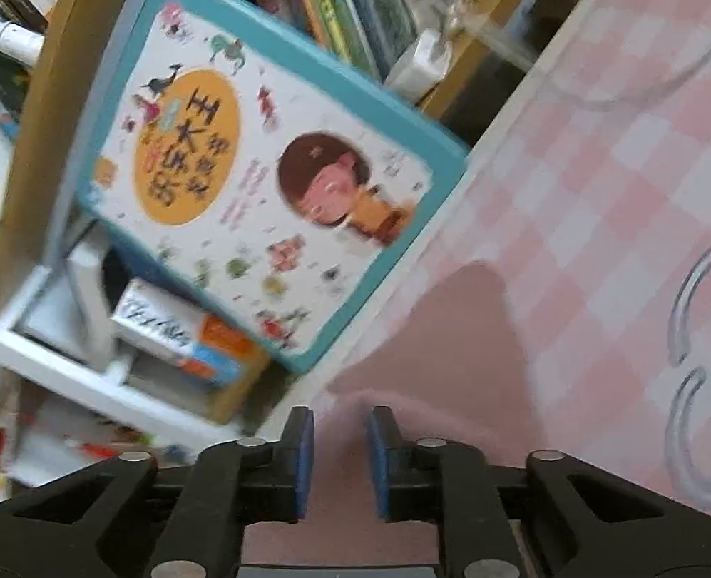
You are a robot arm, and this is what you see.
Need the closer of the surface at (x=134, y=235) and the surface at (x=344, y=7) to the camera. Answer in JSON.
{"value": "surface at (x=344, y=7)"}
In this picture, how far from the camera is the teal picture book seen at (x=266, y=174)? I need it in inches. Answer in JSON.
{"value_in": 15.9}
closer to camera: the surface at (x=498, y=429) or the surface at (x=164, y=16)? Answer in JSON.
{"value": "surface at (x=498, y=429)"}
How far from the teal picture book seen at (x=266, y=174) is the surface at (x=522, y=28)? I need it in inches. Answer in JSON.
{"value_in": 8.8}
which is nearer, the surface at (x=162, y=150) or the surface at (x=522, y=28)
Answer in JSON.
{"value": "surface at (x=522, y=28)"}
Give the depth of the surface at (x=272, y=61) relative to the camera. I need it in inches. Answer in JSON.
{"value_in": 14.4}
